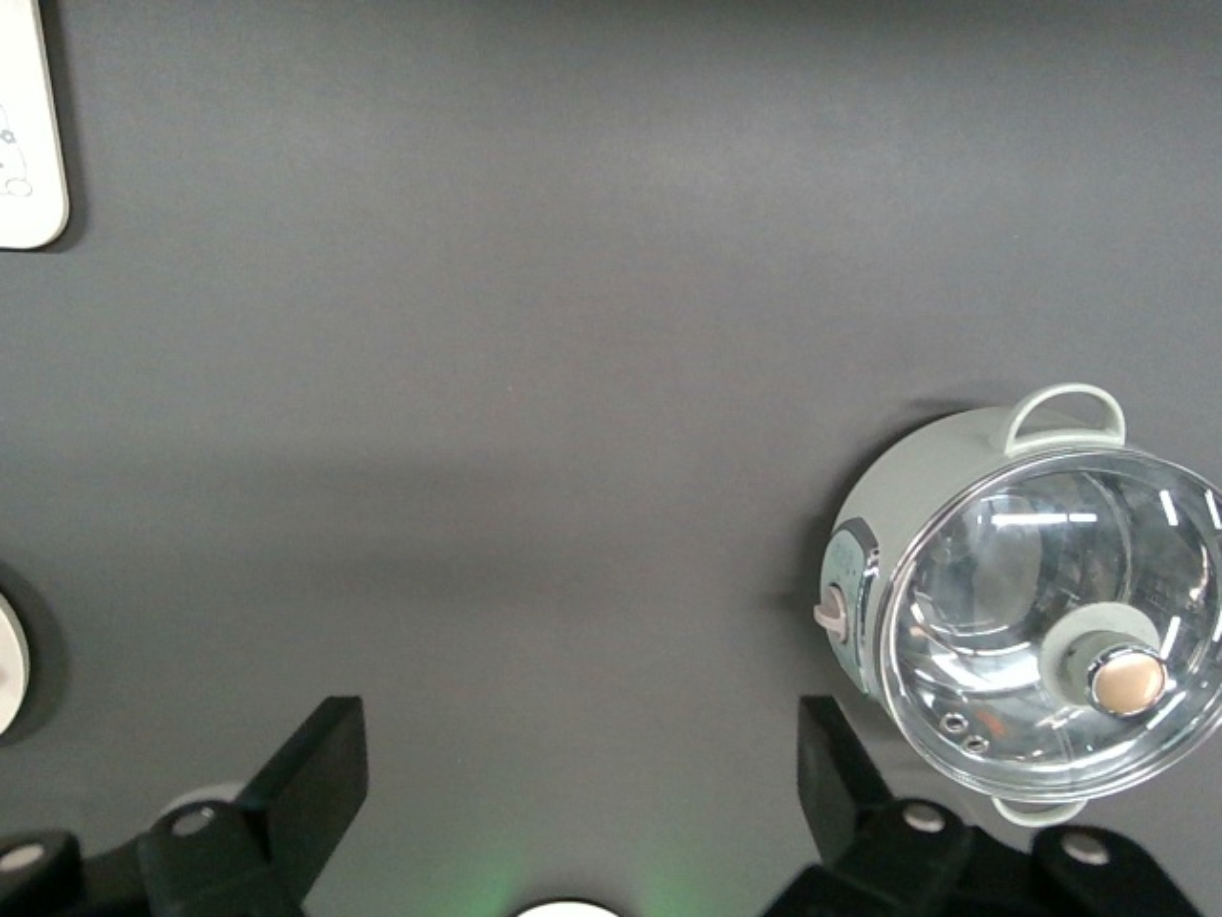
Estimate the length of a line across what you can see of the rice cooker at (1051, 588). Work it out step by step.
Real size ≈ 23.5 cm
Edges: (905, 735), (1175, 465)
Size in pixels = sqrt((1175 - 905)^2 + (735 - 465)^2) = 382 px
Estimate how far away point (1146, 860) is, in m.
0.09
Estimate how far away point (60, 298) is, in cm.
54.3
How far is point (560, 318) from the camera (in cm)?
54.2
